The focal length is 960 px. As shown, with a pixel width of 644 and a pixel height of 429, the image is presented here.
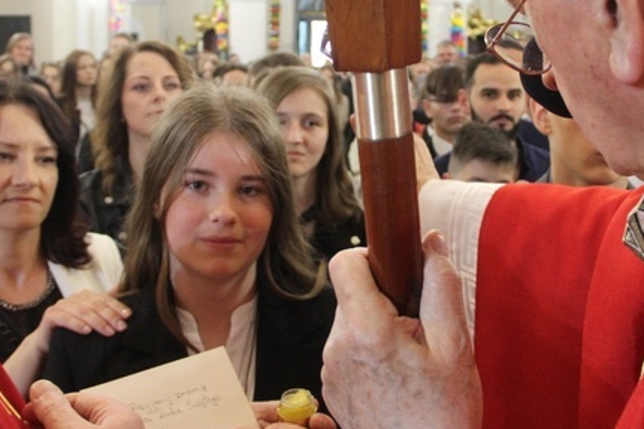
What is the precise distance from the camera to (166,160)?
7.41 feet

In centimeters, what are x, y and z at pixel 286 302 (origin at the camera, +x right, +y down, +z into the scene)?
(-8, 20, 220)

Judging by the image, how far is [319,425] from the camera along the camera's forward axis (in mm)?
1727

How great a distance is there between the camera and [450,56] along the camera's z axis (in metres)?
9.64

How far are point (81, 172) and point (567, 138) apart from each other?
2.74 meters

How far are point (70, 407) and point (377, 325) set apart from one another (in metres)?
0.57

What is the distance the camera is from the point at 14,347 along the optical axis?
8.08 ft

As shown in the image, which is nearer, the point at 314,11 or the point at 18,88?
the point at 18,88

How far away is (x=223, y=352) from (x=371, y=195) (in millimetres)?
653

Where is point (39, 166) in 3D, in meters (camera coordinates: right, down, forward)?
(-0.77, -0.13, 2.67)

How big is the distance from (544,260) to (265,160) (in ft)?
2.82

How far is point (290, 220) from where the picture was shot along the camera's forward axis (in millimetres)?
2292

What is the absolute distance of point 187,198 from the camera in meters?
2.21

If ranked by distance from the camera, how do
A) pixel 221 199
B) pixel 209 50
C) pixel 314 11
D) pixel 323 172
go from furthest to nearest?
pixel 314 11 > pixel 209 50 > pixel 323 172 > pixel 221 199

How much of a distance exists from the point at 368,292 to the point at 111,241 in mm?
1930

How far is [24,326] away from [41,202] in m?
0.33

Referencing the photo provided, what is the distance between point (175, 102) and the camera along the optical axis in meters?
2.34

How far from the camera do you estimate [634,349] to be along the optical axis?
133cm

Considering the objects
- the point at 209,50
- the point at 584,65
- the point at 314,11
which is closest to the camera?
the point at 584,65

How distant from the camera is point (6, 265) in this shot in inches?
103

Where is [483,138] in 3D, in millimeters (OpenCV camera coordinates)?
(582, -274, 3413)

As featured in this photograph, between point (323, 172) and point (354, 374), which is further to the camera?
point (323, 172)

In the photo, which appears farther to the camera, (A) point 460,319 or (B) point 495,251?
(B) point 495,251
